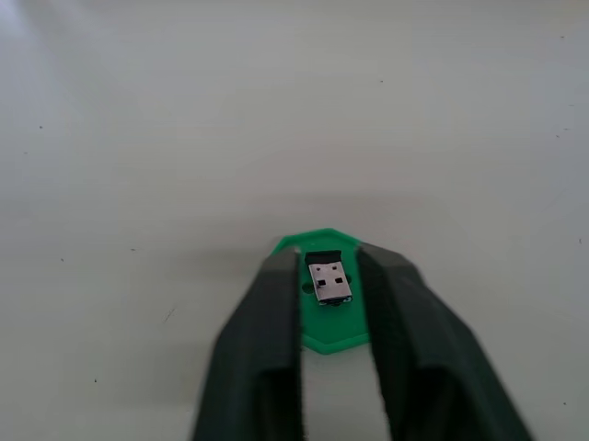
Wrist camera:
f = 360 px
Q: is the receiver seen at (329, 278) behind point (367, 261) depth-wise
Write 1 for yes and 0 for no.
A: 1
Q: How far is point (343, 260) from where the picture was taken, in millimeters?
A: Close to 141 millimetres.
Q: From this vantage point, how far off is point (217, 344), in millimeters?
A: 66 millimetres, roughly.
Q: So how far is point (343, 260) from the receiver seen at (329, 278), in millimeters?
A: 14 millimetres or so.
